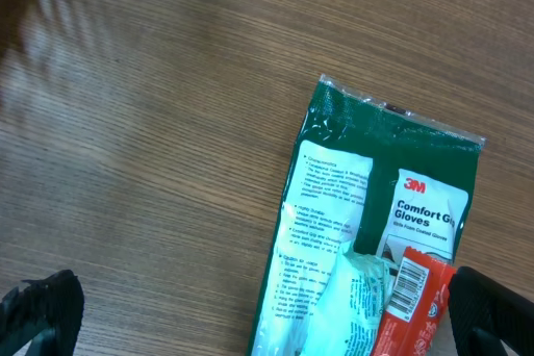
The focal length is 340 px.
Poking the green packet at (x=378, y=193) so it moves toward the image's vertical centre line: left or right side?
right
On which side of the green packet at (x=378, y=193), right or left as the camera sees it, should a brace go so it doesn't tip when the gripper pushes it sideways?
right
If air were blown at the red tube-like pack from the photo's middle outward, which way would the red tube-like pack be pushed, right or left?
right
If the image centre were the origin and the x-axis pointed right, would the red tube-like pack's x value be negative or positive?
positive
